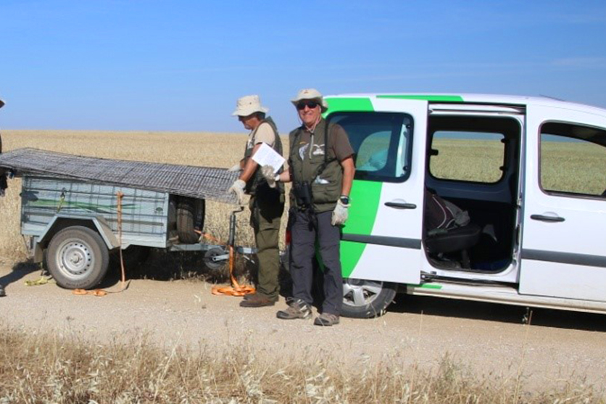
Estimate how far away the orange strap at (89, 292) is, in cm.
753.1
